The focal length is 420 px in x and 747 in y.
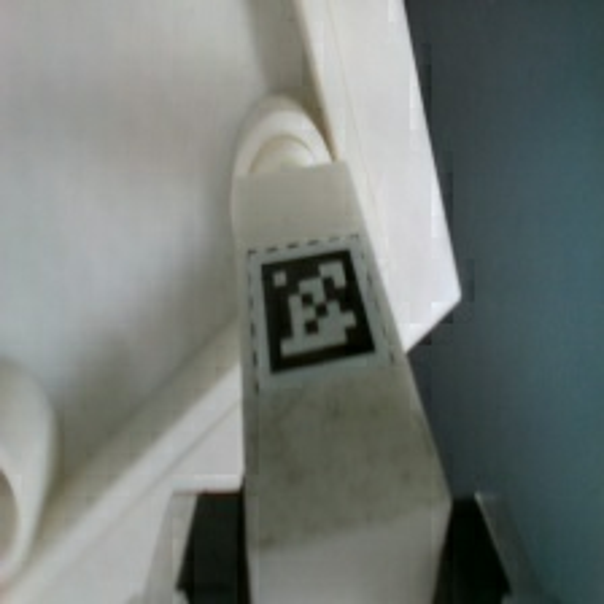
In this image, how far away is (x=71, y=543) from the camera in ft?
0.48

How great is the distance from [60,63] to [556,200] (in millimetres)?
189

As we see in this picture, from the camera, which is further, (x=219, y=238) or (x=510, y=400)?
(x=510, y=400)

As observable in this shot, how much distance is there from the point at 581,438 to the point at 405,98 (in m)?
0.15

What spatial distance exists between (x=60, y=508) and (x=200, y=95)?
95 millimetres

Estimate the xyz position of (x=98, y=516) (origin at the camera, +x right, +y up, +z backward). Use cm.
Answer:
(-7.0, -4.2, -14.5)

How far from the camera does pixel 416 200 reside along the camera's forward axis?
13.7cm

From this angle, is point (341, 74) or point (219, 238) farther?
point (219, 238)

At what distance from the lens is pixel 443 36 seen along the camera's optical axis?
0.518ft

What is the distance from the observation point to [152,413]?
0.507ft

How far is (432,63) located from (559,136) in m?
0.06

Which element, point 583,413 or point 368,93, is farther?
point 583,413

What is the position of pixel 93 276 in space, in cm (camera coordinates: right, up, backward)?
(-7.6, 0.4, -15.3)

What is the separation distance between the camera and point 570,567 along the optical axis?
0.734 ft

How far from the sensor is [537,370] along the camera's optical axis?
0.20m

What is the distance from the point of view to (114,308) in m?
0.16

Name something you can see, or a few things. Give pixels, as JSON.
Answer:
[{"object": "leg block", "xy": [311, 311]}]

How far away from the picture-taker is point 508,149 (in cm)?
17.1
